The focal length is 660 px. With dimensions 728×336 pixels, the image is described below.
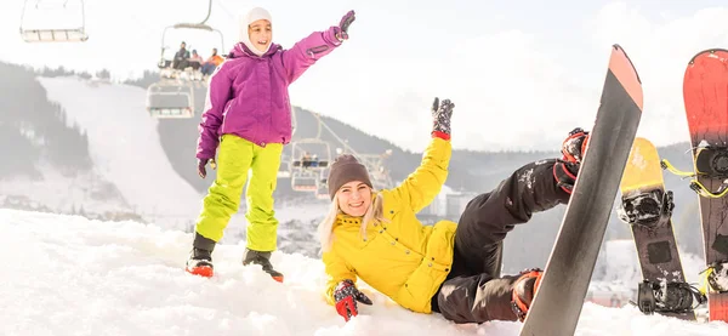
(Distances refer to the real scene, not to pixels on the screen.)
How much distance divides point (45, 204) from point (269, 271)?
187 ft

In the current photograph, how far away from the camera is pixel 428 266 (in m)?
2.71

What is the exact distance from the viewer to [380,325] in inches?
96.5

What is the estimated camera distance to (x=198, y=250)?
311 centimetres

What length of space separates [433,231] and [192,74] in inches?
281

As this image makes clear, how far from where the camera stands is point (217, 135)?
11.0ft

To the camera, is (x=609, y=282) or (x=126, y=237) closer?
(x=126, y=237)

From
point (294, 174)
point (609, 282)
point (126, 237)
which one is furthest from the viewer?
point (609, 282)

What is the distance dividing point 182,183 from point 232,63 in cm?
5706

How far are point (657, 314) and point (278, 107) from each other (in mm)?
2027

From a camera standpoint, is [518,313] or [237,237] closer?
[518,313]

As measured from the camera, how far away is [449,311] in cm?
255

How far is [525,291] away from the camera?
2.04 m

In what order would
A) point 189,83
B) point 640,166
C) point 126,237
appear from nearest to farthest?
1. point 640,166
2. point 126,237
3. point 189,83

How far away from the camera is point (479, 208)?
2.55m

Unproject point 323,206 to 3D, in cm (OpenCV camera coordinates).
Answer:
(-318, 303, 5159)

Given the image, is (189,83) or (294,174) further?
(294,174)

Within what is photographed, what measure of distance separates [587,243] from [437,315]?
37.2 inches

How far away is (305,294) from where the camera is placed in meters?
2.90

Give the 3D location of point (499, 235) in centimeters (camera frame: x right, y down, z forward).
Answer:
(53, 27, 261)

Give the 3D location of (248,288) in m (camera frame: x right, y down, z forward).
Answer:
(-0.50, 0.51, 2.82)

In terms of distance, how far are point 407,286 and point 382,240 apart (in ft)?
0.72

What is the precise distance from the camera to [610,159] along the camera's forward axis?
6.47 feet
